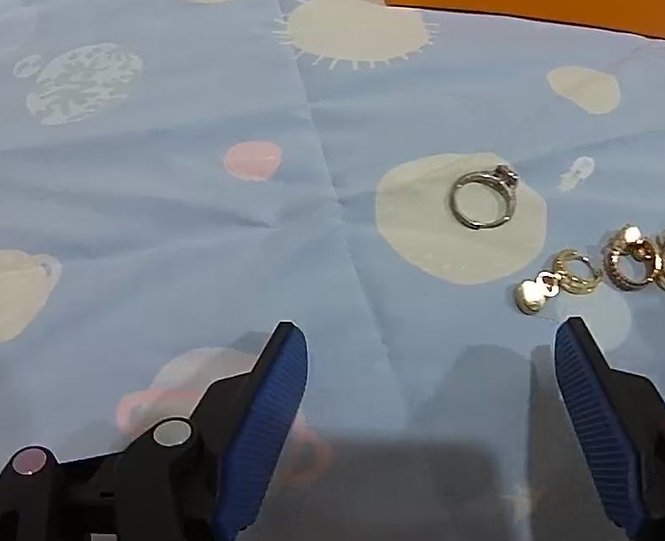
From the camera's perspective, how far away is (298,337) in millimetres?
119

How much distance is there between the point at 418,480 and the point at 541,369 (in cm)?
4.4

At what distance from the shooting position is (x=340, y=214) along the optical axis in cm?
15.5

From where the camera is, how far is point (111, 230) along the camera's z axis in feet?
0.49

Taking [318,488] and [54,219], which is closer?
[318,488]

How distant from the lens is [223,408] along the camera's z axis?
9.2 cm

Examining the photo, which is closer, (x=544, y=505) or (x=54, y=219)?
(x=544, y=505)

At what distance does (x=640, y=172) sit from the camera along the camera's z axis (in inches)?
6.53

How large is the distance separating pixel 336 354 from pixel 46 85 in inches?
6.35

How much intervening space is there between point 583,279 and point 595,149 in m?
0.06

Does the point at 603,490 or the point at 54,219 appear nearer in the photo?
the point at 603,490

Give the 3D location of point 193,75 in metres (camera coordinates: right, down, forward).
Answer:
(-0.056, -0.072, 0.188)

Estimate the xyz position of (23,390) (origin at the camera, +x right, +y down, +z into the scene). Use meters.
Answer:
(-0.085, 0.035, 0.123)

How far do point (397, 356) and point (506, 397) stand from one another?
0.03m

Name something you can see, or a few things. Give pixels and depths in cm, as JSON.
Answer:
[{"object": "orange box", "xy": [564, 0], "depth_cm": 20.8}]

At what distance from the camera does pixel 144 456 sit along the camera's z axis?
3.10 inches

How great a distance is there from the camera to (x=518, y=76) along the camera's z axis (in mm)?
193

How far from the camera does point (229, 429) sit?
0.09 meters
